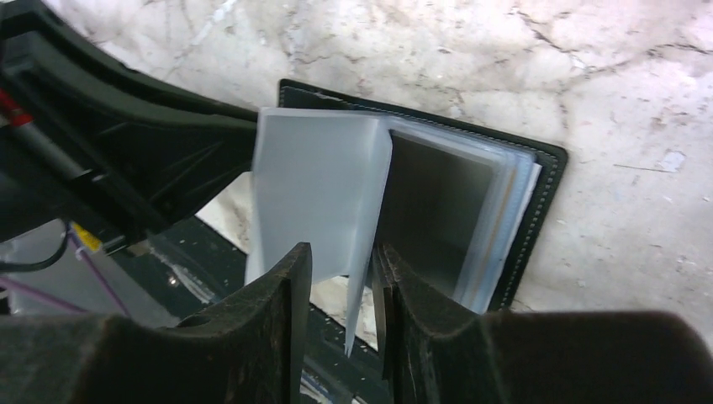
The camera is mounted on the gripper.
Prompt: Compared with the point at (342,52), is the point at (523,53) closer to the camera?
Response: yep

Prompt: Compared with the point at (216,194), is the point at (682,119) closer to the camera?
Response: yep

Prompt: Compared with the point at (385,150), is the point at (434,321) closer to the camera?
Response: yep

